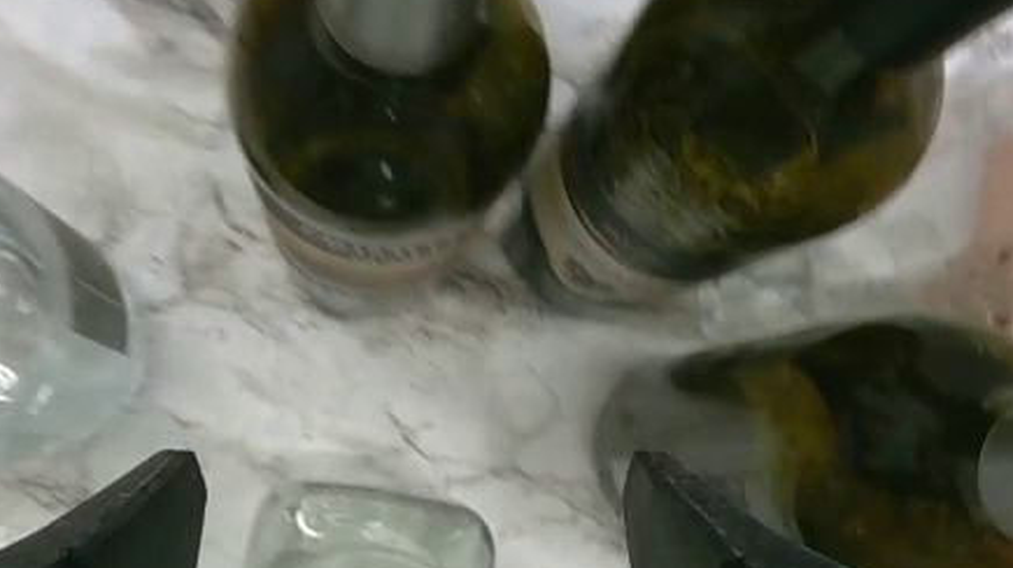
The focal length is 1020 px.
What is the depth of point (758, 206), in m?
0.228
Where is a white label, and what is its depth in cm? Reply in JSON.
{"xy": [588, 268], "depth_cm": 32.5}
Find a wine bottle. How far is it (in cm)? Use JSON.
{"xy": [387, 71], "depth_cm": 18.8}
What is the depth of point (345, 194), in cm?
21.7
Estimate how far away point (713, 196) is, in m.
0.232
